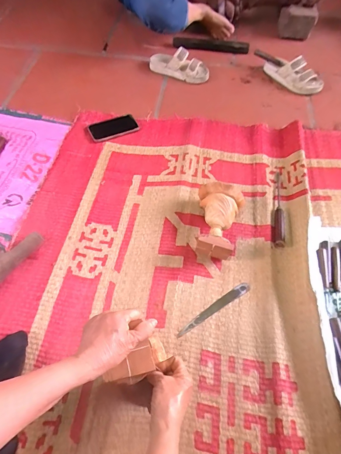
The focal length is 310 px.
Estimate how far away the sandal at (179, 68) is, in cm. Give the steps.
Opposite edges: (149, 57), (209, 76)
True size across the view ≈ 22.5 cm
Size in pixels = √((209 − 149)² + (76 − 57)²) = 63 px
Depth = focal length × true size / size in pixels = 310 × 22.5 / 63 = 110.7 cm
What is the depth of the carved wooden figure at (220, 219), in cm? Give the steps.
Opposite edges: (224, 183), (207, 256)
True size across the view ≈ 18.4 cm
Size in pixels = √((224 − 207)² + (256 − 183)²) = 75 px
Depth = focal length × true size / size in pixels = 310 × 18.4 / 75 = 76.1 cm
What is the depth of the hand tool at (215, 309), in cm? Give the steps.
Opposite edges: (176, 335), (247, 284)
True size across the view ≈ 19.3 cm
Size in pixels = √((247 − 176)² + (335 − 284)²) = 87 px
Depth = focal length × true size / size in pixels = 310 × 19.3 / 87 = 68.8 cm
